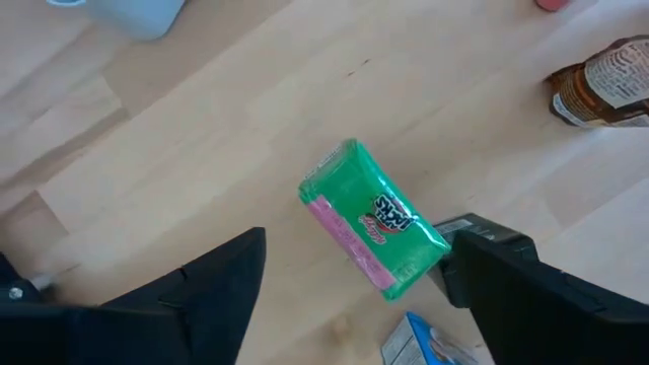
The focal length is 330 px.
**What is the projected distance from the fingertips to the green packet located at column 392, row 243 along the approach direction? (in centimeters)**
About 3.5 cm.

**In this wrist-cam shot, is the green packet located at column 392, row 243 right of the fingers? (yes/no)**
Yes

